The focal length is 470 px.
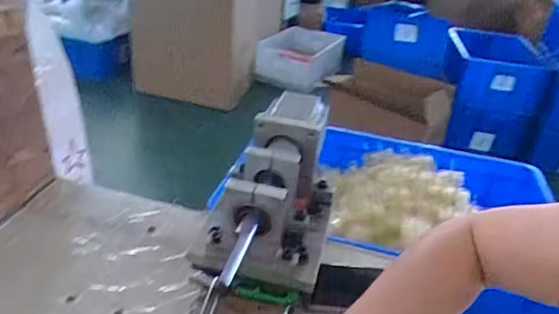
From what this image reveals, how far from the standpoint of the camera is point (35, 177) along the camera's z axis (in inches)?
27.04

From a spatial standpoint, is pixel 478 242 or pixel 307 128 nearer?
pixel 478 242

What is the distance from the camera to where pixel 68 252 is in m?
0.613

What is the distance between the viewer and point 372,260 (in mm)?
635

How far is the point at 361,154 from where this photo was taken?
102.0cm

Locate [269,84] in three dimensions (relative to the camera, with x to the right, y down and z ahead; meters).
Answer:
(-0.059, -0.425, 2.754)

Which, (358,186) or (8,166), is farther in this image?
(358,186)

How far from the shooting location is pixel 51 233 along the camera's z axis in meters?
0.647

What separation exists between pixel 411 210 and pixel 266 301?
0.377m

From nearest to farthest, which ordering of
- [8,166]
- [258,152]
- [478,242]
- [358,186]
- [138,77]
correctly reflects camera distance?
[478,242]
[258,152]
[8,166]
[358,186]
[138,77]

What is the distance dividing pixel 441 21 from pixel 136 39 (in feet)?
4.641

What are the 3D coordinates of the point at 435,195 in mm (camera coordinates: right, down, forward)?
(267, 67, 816)

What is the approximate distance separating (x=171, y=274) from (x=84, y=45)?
235.9cm

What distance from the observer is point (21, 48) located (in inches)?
25.01

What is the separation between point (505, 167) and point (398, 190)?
0.941 feet

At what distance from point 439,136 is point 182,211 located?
5.414ft

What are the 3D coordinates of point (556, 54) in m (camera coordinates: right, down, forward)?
(1.116, -0.414, 1.918)

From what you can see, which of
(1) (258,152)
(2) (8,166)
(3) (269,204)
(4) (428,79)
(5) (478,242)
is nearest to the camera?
(5) (478,242)

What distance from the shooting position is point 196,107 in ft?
7.618

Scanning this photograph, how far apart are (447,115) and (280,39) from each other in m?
0.901

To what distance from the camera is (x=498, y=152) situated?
2.090 meters

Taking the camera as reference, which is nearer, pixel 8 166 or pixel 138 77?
pixel 8 166

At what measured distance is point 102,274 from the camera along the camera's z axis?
0.586 metres
